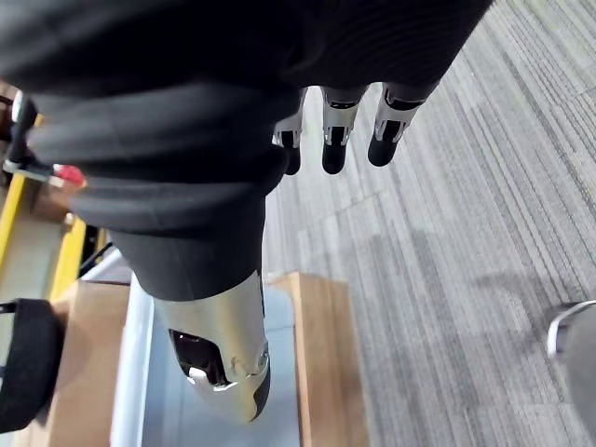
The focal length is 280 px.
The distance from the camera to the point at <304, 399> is 20 in.
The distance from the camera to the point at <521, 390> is 18 in.
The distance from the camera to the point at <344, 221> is 30 in.
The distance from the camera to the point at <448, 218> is 23 in.
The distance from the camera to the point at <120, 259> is 16 in.
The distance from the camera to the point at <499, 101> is 23 in.
